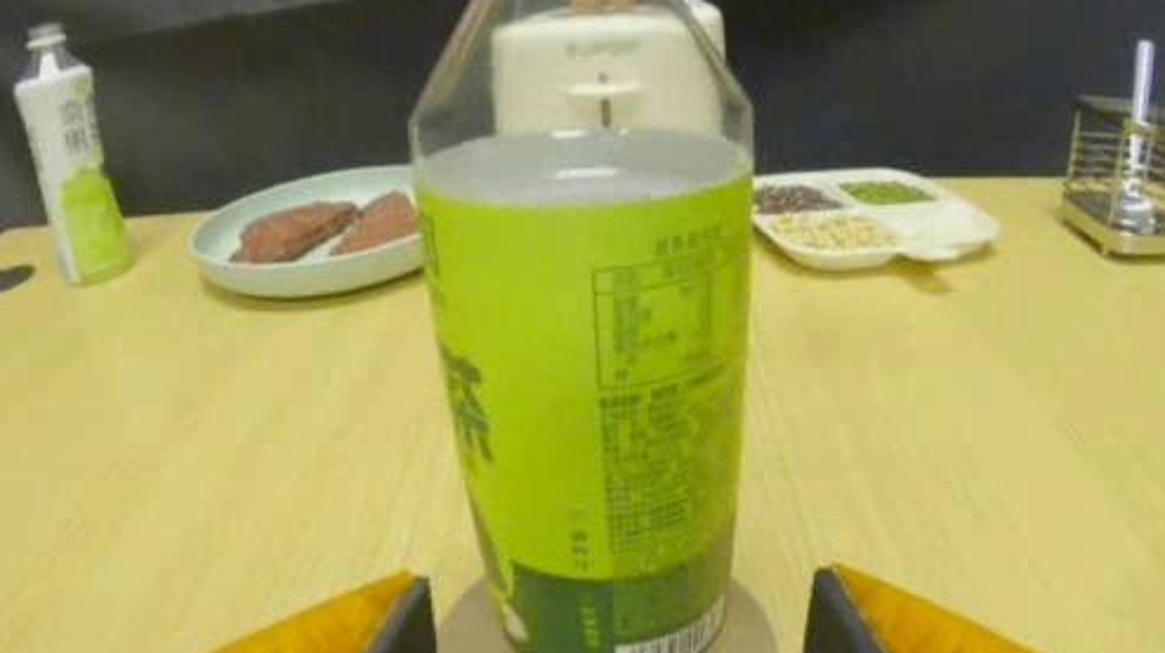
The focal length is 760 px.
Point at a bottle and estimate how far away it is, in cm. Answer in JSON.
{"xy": [586, 111], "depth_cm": 11.0}
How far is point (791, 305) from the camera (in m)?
0.39
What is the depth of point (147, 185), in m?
0.65
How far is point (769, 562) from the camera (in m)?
0.22
